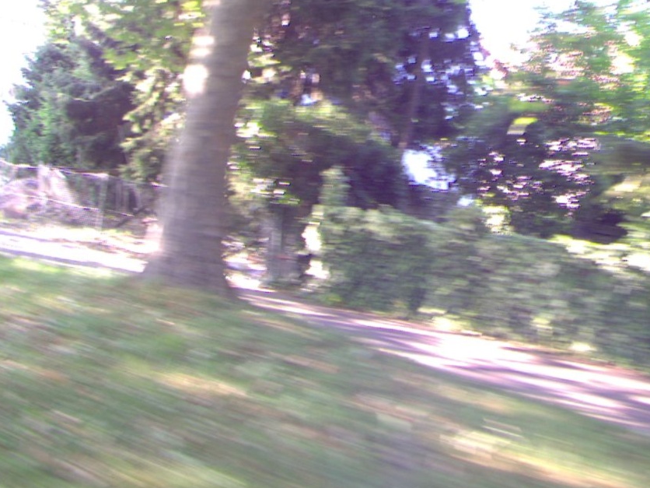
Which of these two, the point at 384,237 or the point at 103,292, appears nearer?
the point at 103,292

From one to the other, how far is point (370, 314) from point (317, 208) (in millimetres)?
2668

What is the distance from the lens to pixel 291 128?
13625 millimetres

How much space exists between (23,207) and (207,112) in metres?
16.4

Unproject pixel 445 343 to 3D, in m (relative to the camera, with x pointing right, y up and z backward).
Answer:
(1.67, -1.33, -10.52)

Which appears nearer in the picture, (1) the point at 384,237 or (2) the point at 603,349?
(2) the point at 603,349

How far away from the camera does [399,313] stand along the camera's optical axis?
482 inches

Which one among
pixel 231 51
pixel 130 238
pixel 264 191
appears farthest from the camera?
pixel 130 238

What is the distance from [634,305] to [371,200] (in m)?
5.77

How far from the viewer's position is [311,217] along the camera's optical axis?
1442 centimetres

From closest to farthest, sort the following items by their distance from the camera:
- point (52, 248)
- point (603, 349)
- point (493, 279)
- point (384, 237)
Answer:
point (603, 349) < point (493, 279) < point (384, 237) < point (52, 248)

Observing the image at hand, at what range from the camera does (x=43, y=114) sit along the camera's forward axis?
3245cm

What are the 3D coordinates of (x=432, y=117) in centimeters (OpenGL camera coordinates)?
(292, 330, -2045)

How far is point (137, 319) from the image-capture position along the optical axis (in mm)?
6988

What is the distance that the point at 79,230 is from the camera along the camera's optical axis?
2014cm

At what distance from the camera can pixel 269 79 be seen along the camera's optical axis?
16.9 m

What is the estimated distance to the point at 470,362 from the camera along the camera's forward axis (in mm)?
9352

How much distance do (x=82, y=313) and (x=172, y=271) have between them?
117 centimetres

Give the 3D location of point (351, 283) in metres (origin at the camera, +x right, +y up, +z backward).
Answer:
(0.47, -0.64, -13.05)

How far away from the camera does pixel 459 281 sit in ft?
38.9

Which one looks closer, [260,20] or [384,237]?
[260,20]

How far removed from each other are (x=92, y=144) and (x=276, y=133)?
44.9 feet

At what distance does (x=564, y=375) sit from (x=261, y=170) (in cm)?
668
